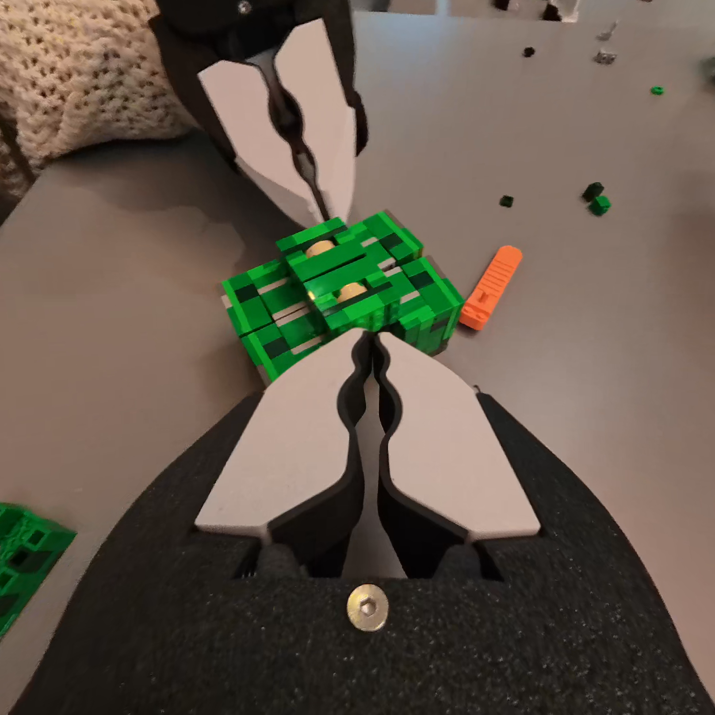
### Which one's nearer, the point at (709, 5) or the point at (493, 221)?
the point at (493, 221)

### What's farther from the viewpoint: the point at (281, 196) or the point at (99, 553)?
the point at (281, 196)

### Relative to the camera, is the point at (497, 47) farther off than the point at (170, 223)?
yes

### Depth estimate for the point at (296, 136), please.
22 cm

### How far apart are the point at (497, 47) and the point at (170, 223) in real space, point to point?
37 cm

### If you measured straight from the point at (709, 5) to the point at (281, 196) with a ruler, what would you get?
70 cm

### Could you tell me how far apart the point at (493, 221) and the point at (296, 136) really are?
14 cm

